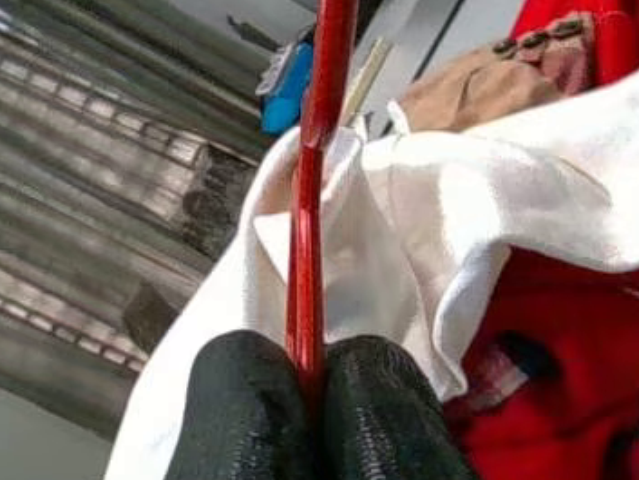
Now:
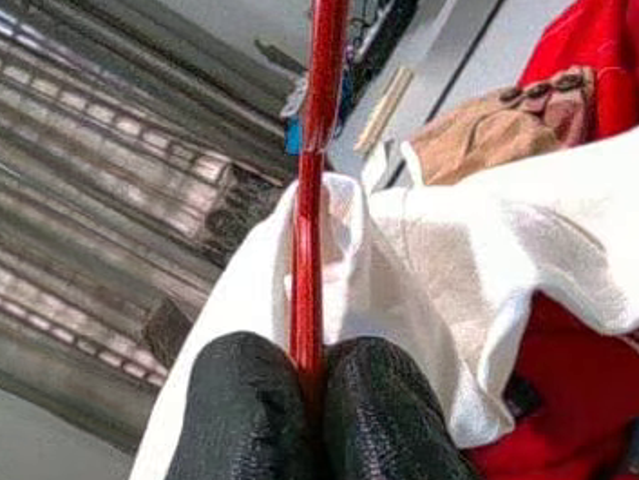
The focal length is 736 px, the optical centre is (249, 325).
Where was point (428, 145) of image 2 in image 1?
[416, 104]
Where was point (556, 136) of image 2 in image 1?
[556, 86]
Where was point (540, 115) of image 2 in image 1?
[537, 64]
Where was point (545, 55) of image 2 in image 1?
[539, 4]
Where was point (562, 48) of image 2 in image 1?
out of view
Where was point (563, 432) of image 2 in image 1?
[571, 398]
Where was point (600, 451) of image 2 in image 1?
[609, 419]
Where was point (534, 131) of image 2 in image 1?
[532, 81]
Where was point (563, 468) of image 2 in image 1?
[572, 437]
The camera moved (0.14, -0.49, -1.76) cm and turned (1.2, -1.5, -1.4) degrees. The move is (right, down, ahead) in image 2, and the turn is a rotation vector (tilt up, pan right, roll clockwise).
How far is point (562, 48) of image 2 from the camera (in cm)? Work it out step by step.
Match in image 1: out of view, so can't triangulate
Estimated depth ≈ 36.2 cm
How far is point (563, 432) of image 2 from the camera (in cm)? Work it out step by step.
Match in image 1: (571, 398)
Lens distortion: small
With the camera's turn undone = (571, 398) rotated by (-1.2, 1.5, 1.4) degrees = (593, 423)
Parallax in x = 593 − 563 = 30 px
Pixels from centre = 593 − 249 = 344 px
Depth = (focal length × move right − pixels from centre × move ahead) / parallax = (736 × 0.14 − 344 × (-1.76)) / 30 = (103.04 − (-605.44)) / 30 = 708.48 / 30 = 23.6 cm
